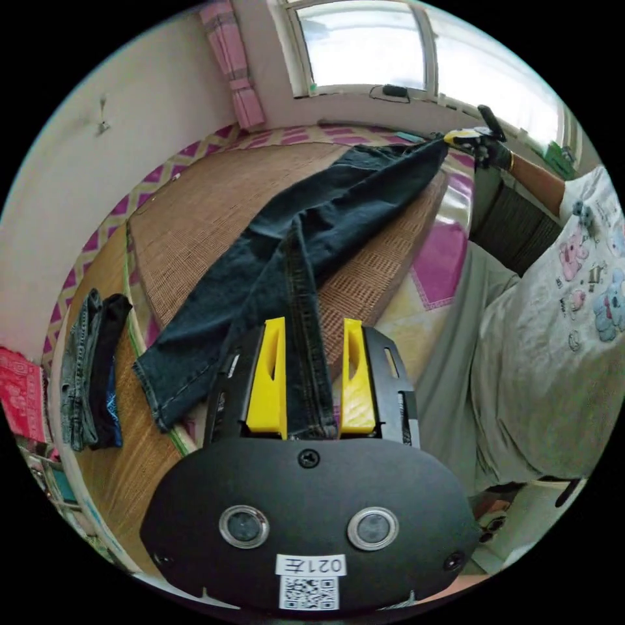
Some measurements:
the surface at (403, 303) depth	10.7 in.
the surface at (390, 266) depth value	11.8 in.
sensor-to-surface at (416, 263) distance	11.7 in.
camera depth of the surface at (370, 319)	10.5 in.
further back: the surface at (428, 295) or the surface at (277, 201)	The surface at (277, 201).
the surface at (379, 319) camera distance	10.5 in.
